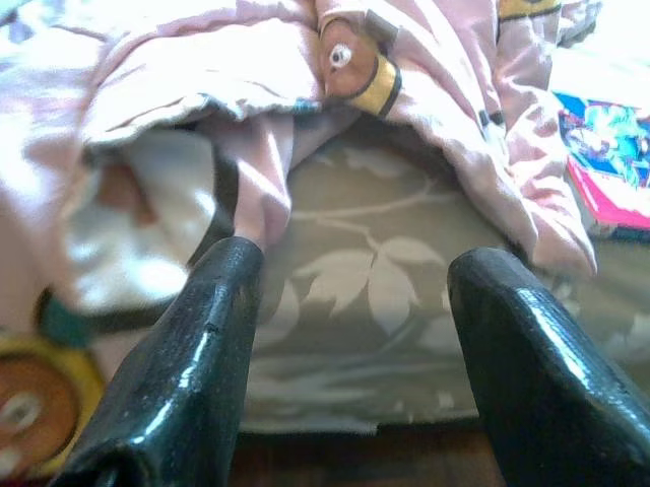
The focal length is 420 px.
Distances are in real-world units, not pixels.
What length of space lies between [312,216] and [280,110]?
2.60 inches

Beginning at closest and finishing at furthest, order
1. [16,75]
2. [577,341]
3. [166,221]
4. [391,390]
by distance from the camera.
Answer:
[577,341] → [166,221] → [16,75] → [391,390]

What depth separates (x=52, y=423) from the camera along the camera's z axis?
20.1cm

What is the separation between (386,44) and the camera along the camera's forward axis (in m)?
0.242

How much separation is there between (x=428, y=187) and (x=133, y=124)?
0.583 ft

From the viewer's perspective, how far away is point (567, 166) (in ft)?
1.002

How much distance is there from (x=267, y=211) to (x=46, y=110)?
136 millimetres

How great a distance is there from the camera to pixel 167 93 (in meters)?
0.190

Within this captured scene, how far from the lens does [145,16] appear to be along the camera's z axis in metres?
0.250

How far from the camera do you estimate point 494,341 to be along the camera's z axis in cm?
7.7

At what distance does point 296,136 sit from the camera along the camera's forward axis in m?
0.233

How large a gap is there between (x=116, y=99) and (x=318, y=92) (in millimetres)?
107

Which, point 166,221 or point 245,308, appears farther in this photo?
point 166,221

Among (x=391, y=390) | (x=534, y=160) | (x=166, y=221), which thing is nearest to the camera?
(x=166, y=221)

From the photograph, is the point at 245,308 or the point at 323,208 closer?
the point at 245,308

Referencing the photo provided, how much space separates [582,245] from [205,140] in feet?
0.781

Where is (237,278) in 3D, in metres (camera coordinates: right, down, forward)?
(-0.016, 0.007, 0.080)

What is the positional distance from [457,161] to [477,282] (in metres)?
0.165

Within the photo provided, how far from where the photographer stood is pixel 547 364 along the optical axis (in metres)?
0.060

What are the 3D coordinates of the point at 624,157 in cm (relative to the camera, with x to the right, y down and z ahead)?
(25.1, -7.0, 33.4)

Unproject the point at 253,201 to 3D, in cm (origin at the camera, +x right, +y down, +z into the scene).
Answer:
(-3.3, -2.0, 19.7)

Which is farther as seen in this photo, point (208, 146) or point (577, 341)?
point (208, 146)

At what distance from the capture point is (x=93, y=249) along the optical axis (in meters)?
0.167
